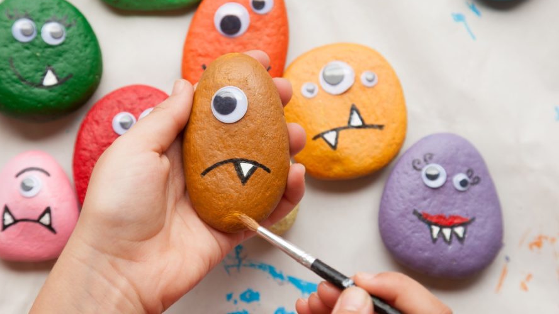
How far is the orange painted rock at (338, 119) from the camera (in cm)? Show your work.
Edge pixels: (343, 42), (343, 180)
Real size ≈ 6.4 cm
Size in the image = 180 - 42 = 138 px
Focal length ≈ 760 px
Distance = focal length × real size / size in the image = 760 × 6.4 / 138 = 35.2 cm
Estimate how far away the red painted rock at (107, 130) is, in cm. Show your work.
Edge pixels: (167, 94), (78, 204)
Real size ≈ 6.5 cm
Size in the image = √((167 - 78)² + (204 - 94)²) = 141 px
Distance = focal length × real size / size in the image = 760 × 6.5 / 141 = 35.0 cm
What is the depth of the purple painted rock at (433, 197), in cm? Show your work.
Edge pixels: (442, 133), (442, 277)
Real size ≈ 6.6 cm
Size in the image = 277 - 133 = 144 px
Distance = focal length × real size / size in the image = 760 × 6.6 / 144 = 34.8 cm
